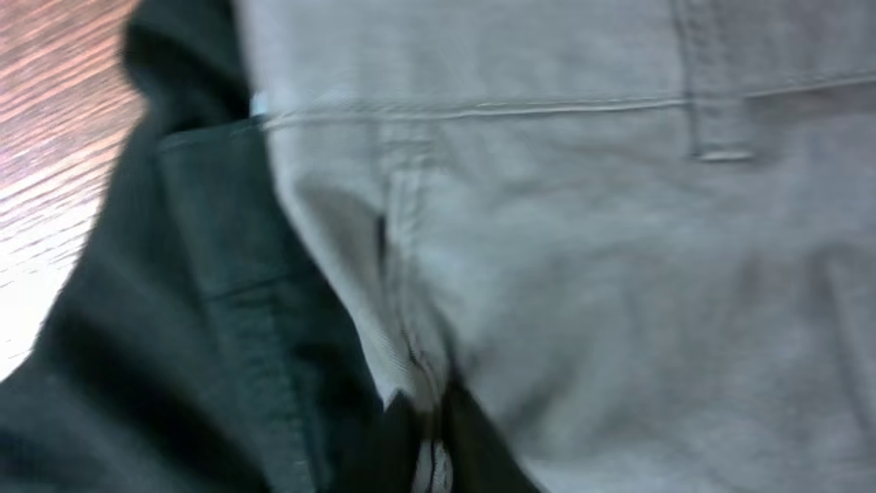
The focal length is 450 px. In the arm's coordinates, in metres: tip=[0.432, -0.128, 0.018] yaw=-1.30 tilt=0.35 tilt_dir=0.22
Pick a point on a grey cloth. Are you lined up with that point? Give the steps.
Grey cloth: pixel (576, 170)
Going straight down, the gripper lands at: (432, 408)
Offset right in the image ≈ 0.034 m
Offset up in the image ≈ 0.052 m
Image right, in the arm's axes = (cos(yaw), sin(yaw)) = (cos(-1.30), sin(-1.30)) = (0.267, -0.964)
Image up, in the arm's axes = (-sin(yaw), cos(yaw)) = (0.964, 0.267)
Move = offset right × image right + offset up × image up = 0.034 × (0.267, -0.964) + 0.052 × (0.964, 0.267) = (0.059, -0.019) m
Target = tip + move = (0.432, -0.128) + (0.059, -0.019) = (0.491, -0.147) m
Distance to move = √(0.059² + (-0.019)²) = 0.062 m
Lined up (within 0.02 m)? 0.062 ≥ 0.02, so no
